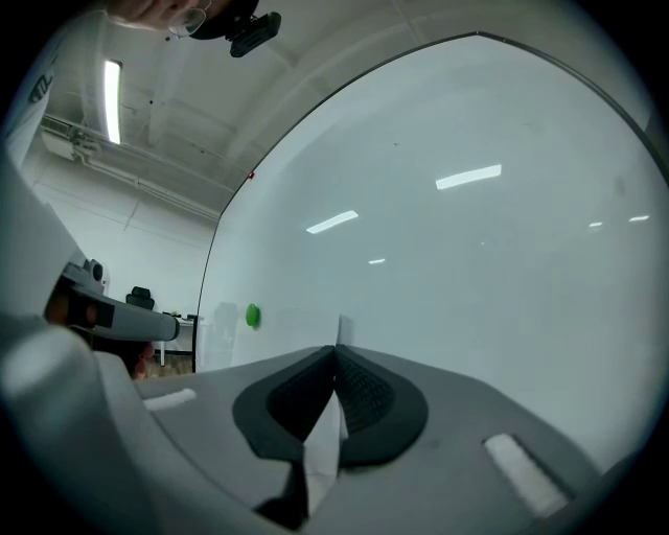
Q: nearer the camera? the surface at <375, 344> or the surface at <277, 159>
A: surface at <375, 344>
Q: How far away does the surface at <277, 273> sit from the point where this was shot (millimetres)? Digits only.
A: 179
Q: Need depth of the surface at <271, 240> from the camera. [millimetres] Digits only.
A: 211
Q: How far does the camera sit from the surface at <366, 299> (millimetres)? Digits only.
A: 101
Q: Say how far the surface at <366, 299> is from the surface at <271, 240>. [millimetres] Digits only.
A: 166
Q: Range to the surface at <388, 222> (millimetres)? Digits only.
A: 104
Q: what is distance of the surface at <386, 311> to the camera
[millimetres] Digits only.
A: 91
